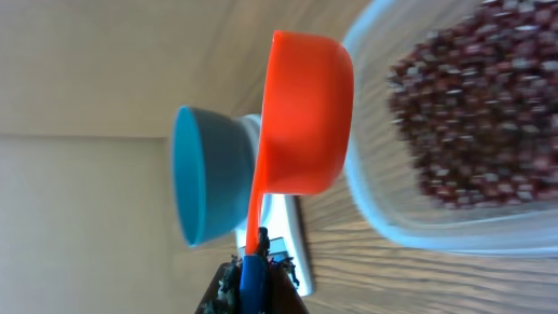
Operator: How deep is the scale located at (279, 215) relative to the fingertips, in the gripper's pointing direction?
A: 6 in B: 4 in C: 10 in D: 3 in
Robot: C
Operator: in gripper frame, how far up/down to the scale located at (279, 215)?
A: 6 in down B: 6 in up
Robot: A
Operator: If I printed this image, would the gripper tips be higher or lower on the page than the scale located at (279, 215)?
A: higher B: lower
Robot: B
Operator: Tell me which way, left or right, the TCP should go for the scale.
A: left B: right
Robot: B
